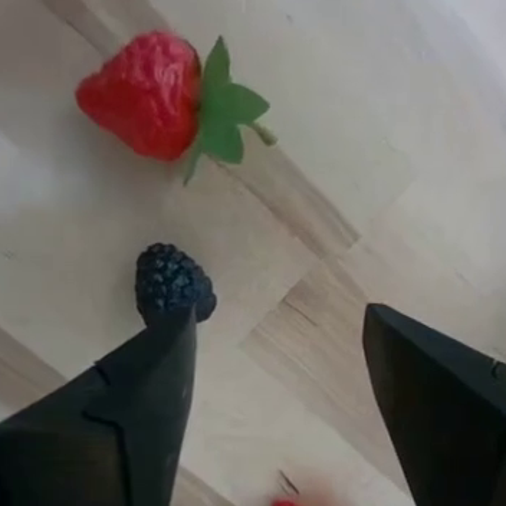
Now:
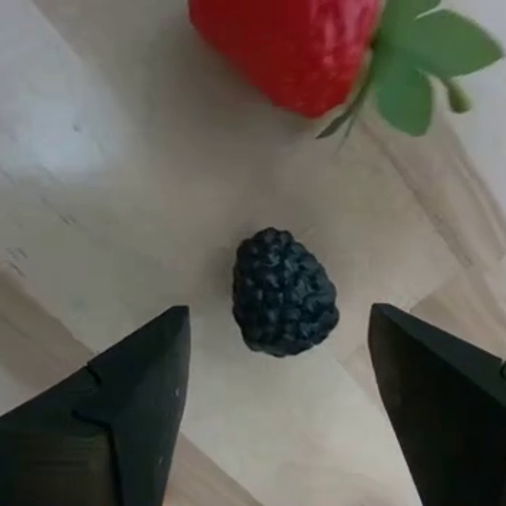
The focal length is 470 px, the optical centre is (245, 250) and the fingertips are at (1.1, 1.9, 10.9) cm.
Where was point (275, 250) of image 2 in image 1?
[160, 257]
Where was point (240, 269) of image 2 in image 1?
[139, 275]
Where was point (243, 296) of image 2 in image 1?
[141, 293]
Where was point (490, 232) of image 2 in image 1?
[335, 229]
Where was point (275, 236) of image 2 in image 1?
[160, 248]
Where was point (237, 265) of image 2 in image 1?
[137, 273]
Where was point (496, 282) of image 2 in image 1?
[348, 265]
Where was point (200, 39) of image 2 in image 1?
[91, 119]
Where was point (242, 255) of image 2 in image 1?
[139, 264]
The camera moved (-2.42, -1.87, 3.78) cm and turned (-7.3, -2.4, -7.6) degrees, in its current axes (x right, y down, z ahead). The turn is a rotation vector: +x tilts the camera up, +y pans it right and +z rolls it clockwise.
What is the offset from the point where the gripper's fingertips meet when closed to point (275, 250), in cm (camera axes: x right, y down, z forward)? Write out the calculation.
Same point in image 1: (160, 257)
Lens distortion: small
Corrected for the turn = (160, 257) rotated by (7.3, 2.4, 7.6) degrees = (183, 187)
Parallax in x = 183 − 275 = -92 px
Pixels from centre = 183 − 245 = -62 px
Depth = (focal length × move right − pixels from centre × move ahead) / parallax = (470 × (-2.42) − (-62) × 3.78) / (-92) = (-1137.4 − (-234.36)) / (-92) = -903.04 / (-92) = 9.8 cm
Right of the camera = (x − centre x) × depth / focal length = (275 − 245) × 9.8 / 470 = 0.6 cm
Down from the camera = (y − centre y) × depth / focal length = (250 − 250) × 9.8 / 470 = 0.0 cm
From the fingertips = (right, down, depth) − fingertips = (0.6, 0.0, 9.8) − (1.1, 1.9, 10.9) = (-0.5, -1.9, -1.1) cm
Between the fingers? no
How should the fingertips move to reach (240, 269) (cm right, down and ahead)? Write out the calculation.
Same point in image 1: (139, 275)
Lens distortion: small
Corrected for the turn = (139, 275) rotated by (7.3, 2.4, 7.6) degrees = (161, 202)
Parallax in x = 161 − 240 = -79 px
Pixels from centre = 161 − 245 = -84 px
Depth = (focal length × move right − pixels from centre × move ahead) / parallax = (470 × (-2.42) − (-84) × 3.78) / (-79) = (-1137.4 − (-317.52)) / (-79) = -819.88 / (-79) = 10.4 cm
Right of the camera = (x − centre x) × depth / focal length = (240 − 245) × 10.4 / 470 = -0.1 cm
Down from the camera = (y − centre y) × depth / focal length = (269 − 250) × 10.4 / 470 = 0.4 cm
From the fingertips = (right, down, depth) − fingertips = (-0.1, 0.4, 10.4) − (1.1, 1.9, 10.9) = (-1.2, -1.5, -0.5) cm
Between the fingers? maybe
